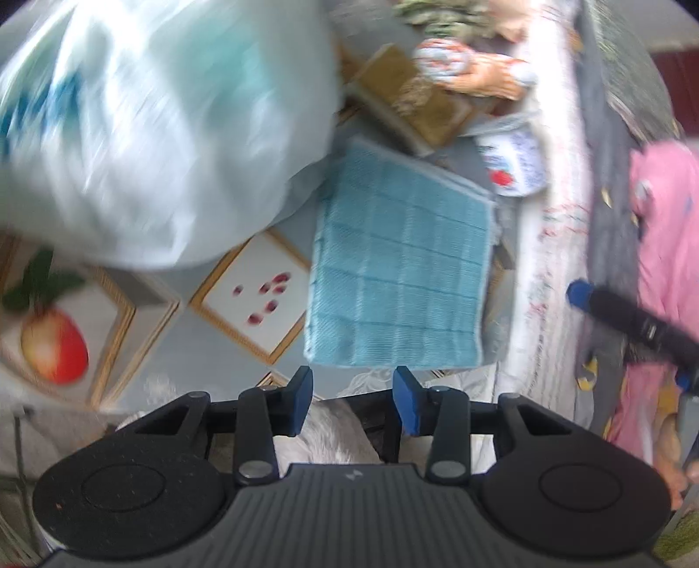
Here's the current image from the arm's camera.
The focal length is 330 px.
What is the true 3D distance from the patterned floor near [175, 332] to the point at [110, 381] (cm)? 5.9
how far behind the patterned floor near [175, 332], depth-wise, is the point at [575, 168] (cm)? 6.2
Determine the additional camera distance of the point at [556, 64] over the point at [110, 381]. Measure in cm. 5.2
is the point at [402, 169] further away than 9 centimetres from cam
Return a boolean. true
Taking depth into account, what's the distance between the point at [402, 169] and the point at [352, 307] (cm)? 9.7
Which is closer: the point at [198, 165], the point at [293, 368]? point at [198, 165]
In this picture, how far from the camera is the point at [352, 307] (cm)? 19.7
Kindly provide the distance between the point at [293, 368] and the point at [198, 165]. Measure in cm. 15.0
